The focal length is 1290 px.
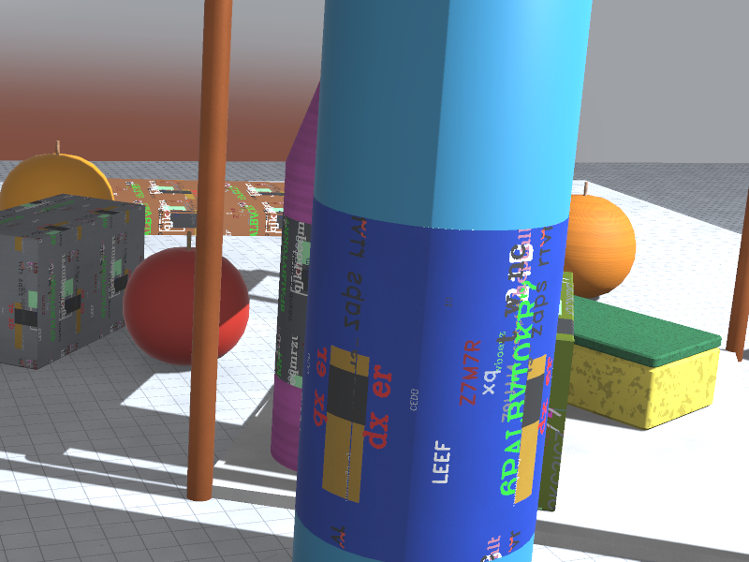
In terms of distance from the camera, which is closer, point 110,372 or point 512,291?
point 512,291

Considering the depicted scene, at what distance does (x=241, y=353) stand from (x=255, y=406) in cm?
9.2

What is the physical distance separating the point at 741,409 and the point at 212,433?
12.43 inches

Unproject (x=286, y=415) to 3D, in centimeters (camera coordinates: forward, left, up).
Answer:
(58.6, 4.0, -6.1)

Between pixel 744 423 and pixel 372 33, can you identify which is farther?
pixel 744 423

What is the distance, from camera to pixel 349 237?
16.35 inches

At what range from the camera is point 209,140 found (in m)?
0.524

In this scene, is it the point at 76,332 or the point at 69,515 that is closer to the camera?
the point at 69,515

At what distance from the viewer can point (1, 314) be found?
0.715 metres

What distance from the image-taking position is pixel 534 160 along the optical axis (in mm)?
405

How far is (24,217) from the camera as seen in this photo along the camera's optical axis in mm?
749

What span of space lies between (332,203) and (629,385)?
0.989 feet

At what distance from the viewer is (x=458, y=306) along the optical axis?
40.9 cm

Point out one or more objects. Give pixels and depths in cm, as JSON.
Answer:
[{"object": "box", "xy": [65, 274], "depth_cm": 72.9}]

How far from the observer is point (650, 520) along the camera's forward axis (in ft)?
1.844

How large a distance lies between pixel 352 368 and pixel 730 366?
435 mm

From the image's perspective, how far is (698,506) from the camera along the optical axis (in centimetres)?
58.1

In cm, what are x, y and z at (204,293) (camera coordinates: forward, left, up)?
(54.0, 7.1, -0.5)
